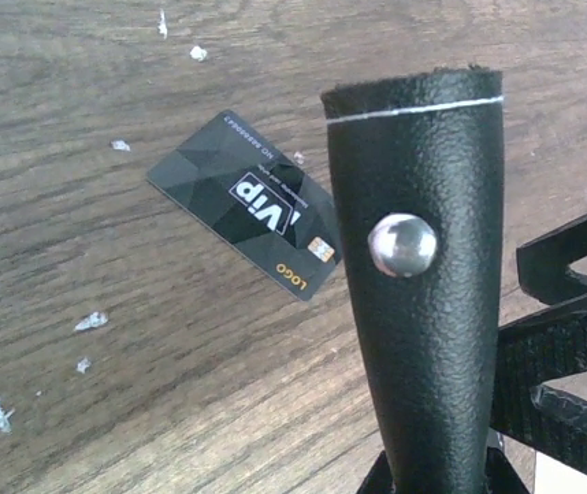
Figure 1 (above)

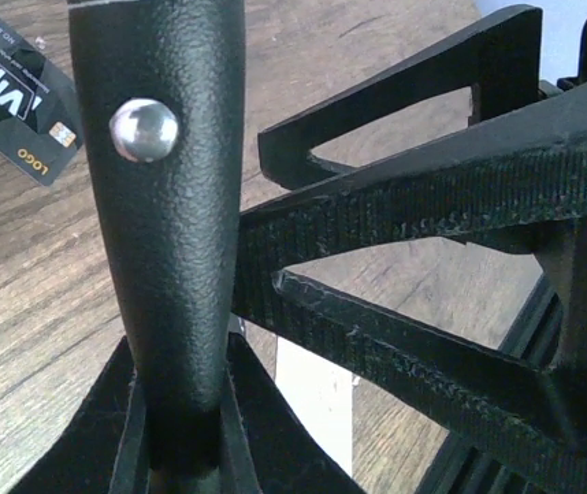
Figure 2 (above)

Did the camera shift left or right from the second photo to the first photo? Left
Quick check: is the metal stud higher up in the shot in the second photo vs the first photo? Yes
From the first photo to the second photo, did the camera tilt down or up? Down
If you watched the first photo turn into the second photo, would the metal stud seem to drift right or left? Left
